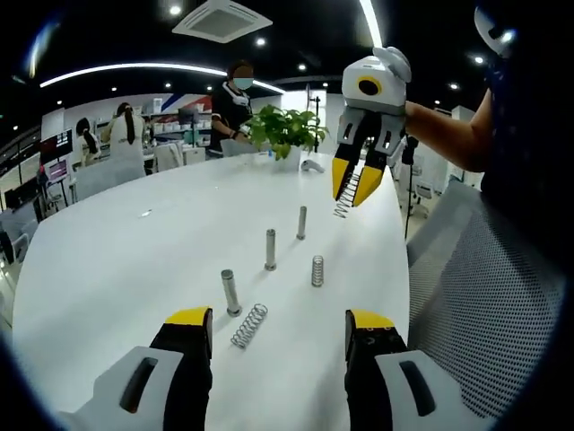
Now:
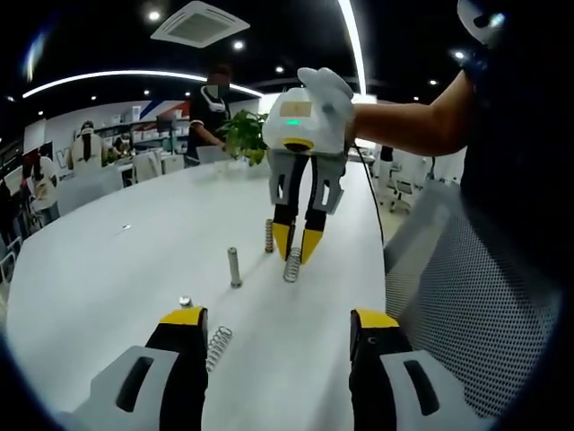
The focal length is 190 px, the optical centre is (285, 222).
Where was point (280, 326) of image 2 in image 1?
[311, 311]
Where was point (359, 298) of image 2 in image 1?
[383, 290]
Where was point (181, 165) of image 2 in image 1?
[202, 158]
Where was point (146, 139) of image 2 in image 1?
[167, 131]
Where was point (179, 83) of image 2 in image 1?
[201, 77]
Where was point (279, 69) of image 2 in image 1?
[302, 67]
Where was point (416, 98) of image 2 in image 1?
[437, 102]
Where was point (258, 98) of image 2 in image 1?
[280, 95]
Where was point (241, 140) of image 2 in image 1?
[268, 134]
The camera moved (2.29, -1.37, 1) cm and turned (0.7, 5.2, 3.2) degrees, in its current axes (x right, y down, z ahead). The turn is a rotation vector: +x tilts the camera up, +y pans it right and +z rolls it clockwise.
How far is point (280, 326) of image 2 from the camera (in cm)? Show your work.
Match in image 1: (311, 311)
Lens distortion: too large to triangulate
Depth ≈ 19.0 cm
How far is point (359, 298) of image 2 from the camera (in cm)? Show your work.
Match in image 1: (383, 290)
Lens distortion: too large to triangulate
Depth ≈ 22.9 cm
